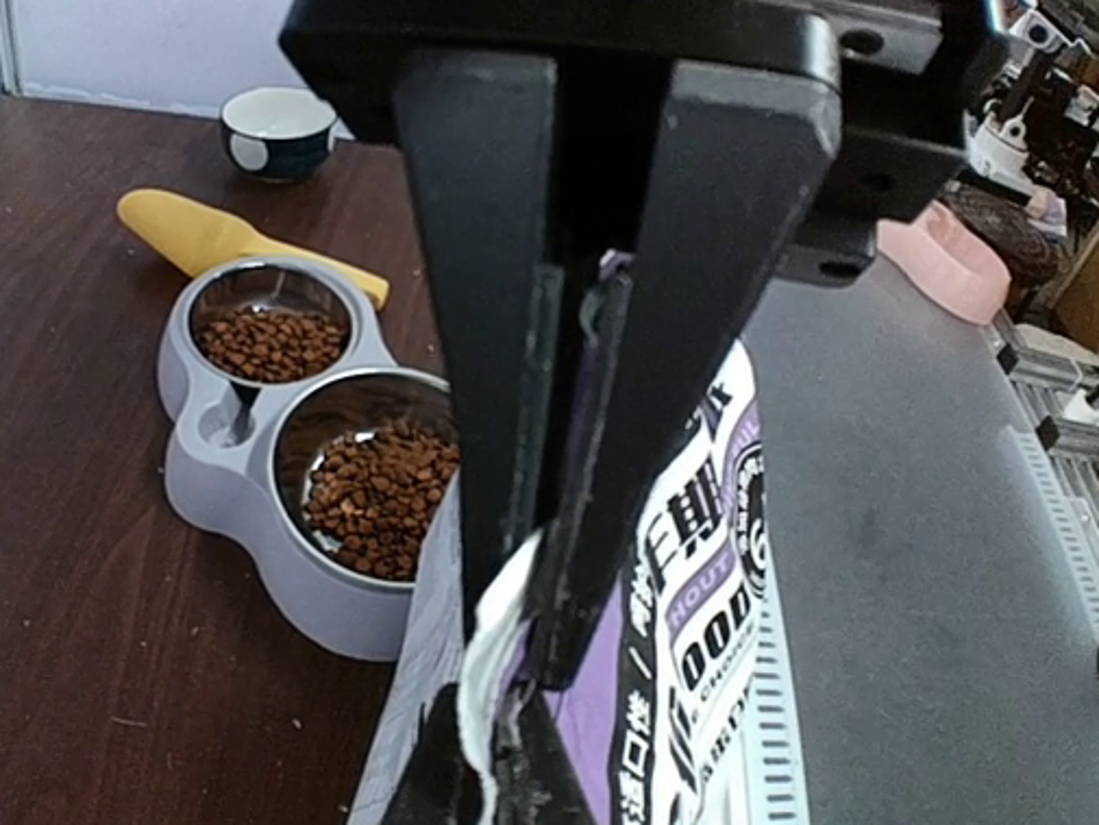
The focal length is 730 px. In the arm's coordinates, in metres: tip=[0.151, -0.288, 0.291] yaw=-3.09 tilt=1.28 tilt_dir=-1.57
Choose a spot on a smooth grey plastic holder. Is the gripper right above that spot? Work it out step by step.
Smooth grey plastic holder: at (227, 493)
Where the gripper would land: (488, 717)
Error right in the picture ≈ -0.108 m
Error up in the picture ≈ 0.199 m
Picture right, in the arm's axes = (cos(yaw), sin(yaw)) = (cos(-3.09), sin(-3.09)) = (-0.999, -0.052)
Picture up, in the arm's axes = (-sin(yaw), cos(yaw)) = (0.052, -0.999)
Move = error right × picture right + error up × picture up = -0.108 × (-0.999, -0.052) + 0.199 × (0.052, -0.999) = (0.118, -0.193) m
Goal = tip + move = (0.151, -0.288) + (0.118, -0.193) = (0.269, -0.481) m
Length of the move = √(0.118² + (-0.193)²) = 0.226 m
Lined up (within 0.02 m)? 0.226 ≥ 0.02, so no
